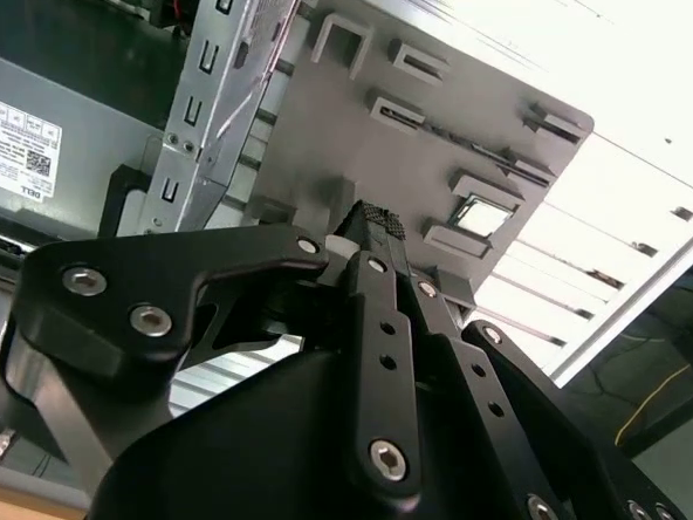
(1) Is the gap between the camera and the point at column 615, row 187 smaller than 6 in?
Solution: No.
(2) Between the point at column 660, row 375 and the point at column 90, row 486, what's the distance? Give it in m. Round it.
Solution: The estimated distance from the point at column 90, row 486 to the point at column 660, row 375 is 1.94 m.
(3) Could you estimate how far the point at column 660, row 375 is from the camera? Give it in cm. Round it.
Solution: The depth of the point at column 660, row 375 is 160 cm.
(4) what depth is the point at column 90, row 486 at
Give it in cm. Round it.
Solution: In camera coordinates, the point at column 90, row 486 has a depth of 7 cm.
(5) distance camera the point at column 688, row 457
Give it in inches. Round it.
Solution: The point at column 688, row 457 has a depth from the camera of 64 in.
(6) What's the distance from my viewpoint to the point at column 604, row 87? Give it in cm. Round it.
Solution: The estimated depth of the point at column 604, row 87 from the camera is 33 cm.
